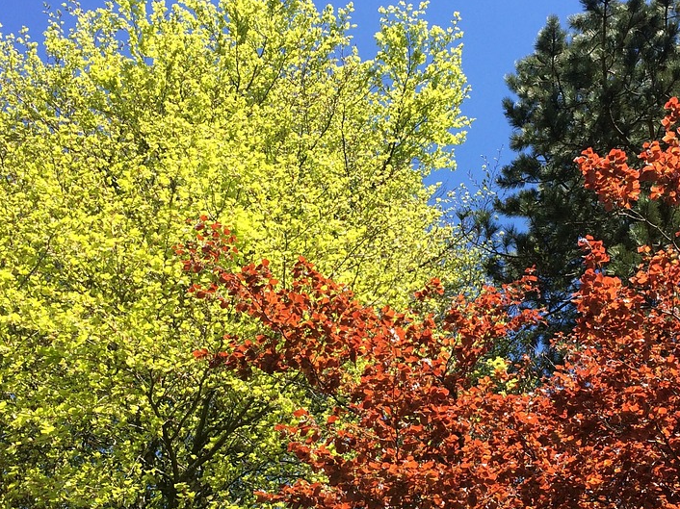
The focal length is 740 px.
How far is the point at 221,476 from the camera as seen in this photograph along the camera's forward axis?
833 centimetres

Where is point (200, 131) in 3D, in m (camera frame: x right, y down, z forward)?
(-1.84, -1.63, 10.29)

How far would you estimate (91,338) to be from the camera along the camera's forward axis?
7.87 m

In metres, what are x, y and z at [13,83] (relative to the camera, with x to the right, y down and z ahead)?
(-5.91, -3.08, 14.35)

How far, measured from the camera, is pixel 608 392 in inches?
202

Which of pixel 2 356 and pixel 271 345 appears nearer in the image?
pixel 271 345

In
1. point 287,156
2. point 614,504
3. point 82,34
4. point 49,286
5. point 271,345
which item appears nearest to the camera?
point 614,504

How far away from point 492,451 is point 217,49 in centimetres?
1147

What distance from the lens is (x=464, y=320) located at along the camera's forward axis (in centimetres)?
585

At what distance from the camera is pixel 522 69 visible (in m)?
13.1

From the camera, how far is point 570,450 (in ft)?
17.0

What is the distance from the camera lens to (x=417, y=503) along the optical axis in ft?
16.7

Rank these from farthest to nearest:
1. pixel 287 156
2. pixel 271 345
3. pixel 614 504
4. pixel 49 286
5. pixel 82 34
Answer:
pixel 82 34 > pixel 287 156 > pixel 49 286 > pixel 271 345 > pixel 614 504

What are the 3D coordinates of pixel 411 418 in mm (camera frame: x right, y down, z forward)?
(551, 1254, 5544)

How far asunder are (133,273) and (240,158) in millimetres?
2316

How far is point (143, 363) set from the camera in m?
7.63

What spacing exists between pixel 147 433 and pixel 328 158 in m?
5.35

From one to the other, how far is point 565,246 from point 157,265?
21.8 ft

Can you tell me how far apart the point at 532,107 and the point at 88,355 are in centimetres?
836

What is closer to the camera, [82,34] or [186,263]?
[186,263]

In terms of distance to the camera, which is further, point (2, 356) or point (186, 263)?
point (2, 356)

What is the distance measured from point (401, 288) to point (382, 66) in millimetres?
5890

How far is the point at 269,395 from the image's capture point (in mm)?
8185
